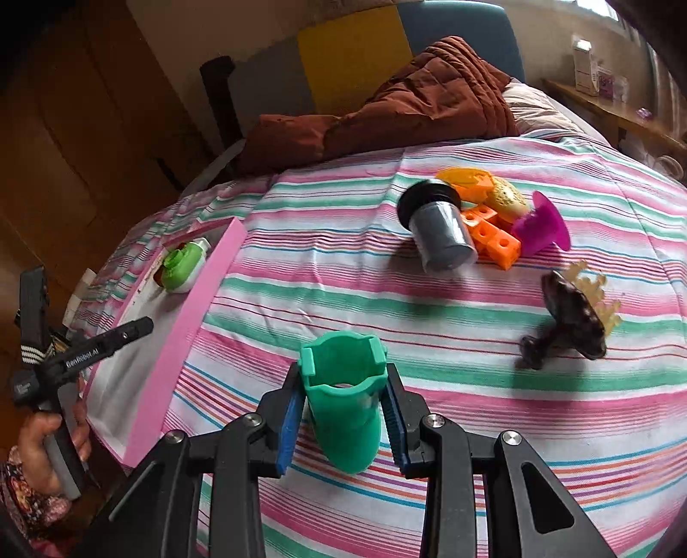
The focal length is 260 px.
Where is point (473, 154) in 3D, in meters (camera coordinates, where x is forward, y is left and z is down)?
(0.280, -0.175, -0.193)

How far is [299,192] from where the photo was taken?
0.345 metres

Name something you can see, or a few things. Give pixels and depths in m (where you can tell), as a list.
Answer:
- grey jar [442,241]: 0.168 m
- green-and-white gadget [183,264]: 0.268 m
- dark hair clip [571,318]
- pink tray [189,326]: 0.224 m
- orange blocks [494,236]: 0.178 m

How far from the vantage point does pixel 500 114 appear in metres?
0.292

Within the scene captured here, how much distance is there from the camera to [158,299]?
30.9cm

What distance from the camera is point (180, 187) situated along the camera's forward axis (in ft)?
3.759

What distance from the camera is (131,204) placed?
2.924 ft

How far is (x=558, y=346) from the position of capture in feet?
0.387

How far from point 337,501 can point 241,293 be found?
203mm

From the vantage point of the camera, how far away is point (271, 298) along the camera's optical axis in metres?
0.234

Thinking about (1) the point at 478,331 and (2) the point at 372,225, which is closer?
(1) the point at 478,331

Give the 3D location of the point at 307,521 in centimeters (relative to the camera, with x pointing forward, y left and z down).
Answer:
(11.3, 2.0, 12.9)

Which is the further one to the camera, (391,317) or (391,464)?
(391,317)

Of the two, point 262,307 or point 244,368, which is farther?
point 262,307

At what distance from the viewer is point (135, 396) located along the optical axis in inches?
8.36

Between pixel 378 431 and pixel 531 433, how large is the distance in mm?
91

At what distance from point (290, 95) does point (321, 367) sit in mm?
1031

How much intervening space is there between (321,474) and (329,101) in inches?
39.67
